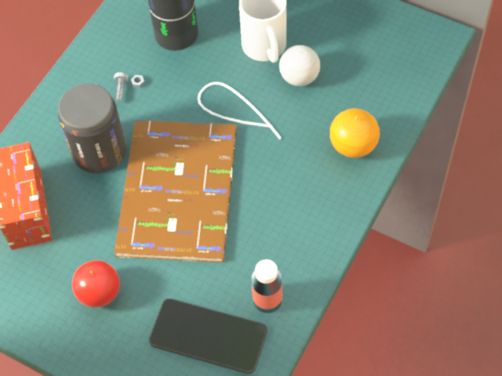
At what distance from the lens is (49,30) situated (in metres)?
2.901

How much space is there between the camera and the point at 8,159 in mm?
1542

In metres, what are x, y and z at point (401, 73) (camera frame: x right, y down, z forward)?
(0.253, -0.192, 1.698)

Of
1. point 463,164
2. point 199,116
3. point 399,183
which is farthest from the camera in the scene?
point 463,164

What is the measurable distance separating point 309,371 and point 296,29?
3.069 ft

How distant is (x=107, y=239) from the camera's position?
5.120ft

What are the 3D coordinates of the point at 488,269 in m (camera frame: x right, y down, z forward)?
(0.580, 0.198, 2.482)

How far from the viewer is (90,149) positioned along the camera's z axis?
155.1 cm

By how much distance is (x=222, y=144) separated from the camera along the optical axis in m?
1.625

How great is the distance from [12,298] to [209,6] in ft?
2.043

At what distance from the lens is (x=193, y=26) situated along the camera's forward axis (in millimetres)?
1711

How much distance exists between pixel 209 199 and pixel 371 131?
27.1cm

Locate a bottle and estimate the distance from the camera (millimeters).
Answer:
(267, 287), 1421 millimeters

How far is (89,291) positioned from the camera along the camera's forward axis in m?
1.456

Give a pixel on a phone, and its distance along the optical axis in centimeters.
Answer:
[209, 335], 146.7 centimeters

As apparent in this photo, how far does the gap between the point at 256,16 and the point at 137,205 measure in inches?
15.75

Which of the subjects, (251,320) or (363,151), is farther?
(363,151)

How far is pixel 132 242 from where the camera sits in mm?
1542

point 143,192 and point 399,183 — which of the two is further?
point 399,183
